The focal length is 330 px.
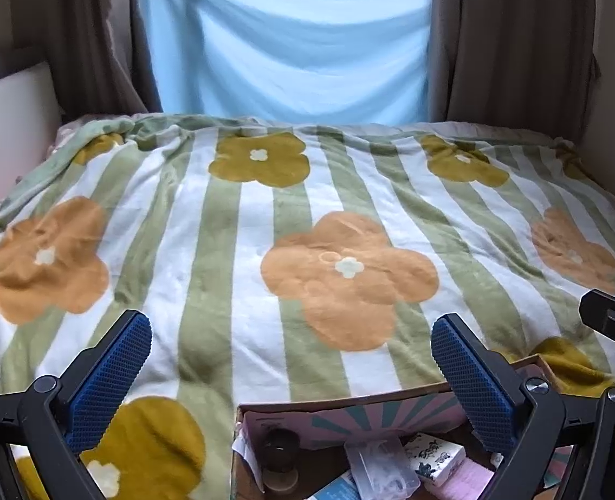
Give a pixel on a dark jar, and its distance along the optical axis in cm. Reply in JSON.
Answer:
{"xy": [282, 452], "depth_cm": 26.6}

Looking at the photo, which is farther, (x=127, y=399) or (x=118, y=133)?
(x=118, y=133)

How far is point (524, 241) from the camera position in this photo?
22.56 inches

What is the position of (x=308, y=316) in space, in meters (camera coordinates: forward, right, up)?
(0.456, 0.001, -0.091)

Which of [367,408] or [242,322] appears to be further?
[242,322]

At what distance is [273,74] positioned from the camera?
3.598ft

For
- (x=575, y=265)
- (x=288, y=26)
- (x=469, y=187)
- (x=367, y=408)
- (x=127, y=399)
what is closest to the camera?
(x=367, y=408)

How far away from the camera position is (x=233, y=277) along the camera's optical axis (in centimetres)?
51.2

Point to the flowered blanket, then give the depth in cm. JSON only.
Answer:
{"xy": [238, 241], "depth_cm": 58.1}

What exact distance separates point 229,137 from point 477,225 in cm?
66.7

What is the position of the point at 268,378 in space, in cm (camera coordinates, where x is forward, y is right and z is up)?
(38.8, -4.6, -15.8)

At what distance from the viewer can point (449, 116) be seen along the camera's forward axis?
1082 mm

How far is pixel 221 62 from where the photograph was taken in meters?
1.053

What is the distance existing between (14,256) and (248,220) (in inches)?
17.60

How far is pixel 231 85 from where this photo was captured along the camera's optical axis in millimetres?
1109

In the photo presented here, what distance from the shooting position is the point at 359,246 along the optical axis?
578 millimetres

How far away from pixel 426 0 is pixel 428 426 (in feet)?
4.235

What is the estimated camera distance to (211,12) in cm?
92.9

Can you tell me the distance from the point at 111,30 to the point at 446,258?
1.083m
